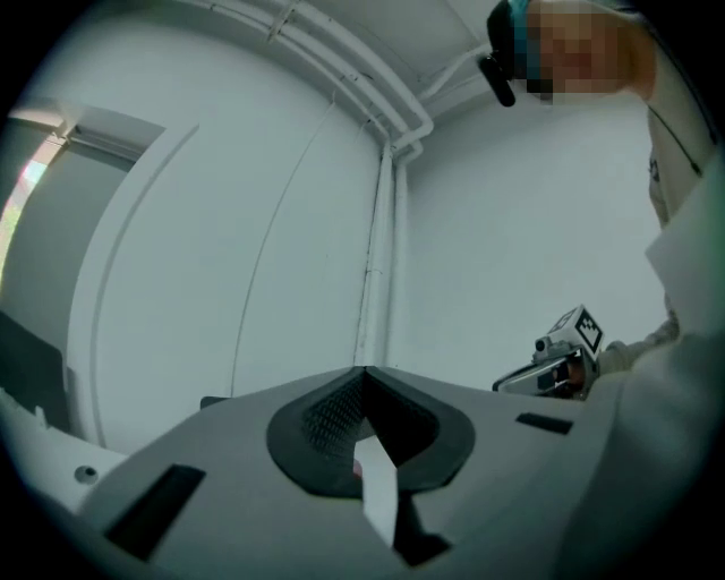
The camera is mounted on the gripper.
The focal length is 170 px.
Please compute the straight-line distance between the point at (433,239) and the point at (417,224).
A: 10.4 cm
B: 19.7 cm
B: 19.7 cm
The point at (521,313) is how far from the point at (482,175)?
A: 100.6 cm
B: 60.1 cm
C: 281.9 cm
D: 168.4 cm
A: 100.6 cm
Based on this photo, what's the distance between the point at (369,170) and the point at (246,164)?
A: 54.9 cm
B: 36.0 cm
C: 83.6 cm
C: 83.6 cm
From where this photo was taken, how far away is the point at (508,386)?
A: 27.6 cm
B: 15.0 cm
B: 15.0 cm
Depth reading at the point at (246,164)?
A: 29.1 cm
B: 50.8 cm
B: 50.8 cm
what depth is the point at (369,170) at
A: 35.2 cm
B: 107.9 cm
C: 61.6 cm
B: 107.9 cm
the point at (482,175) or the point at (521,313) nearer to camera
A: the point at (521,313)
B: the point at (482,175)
A: the point at (521,313)
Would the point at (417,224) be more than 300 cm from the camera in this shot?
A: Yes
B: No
B: No
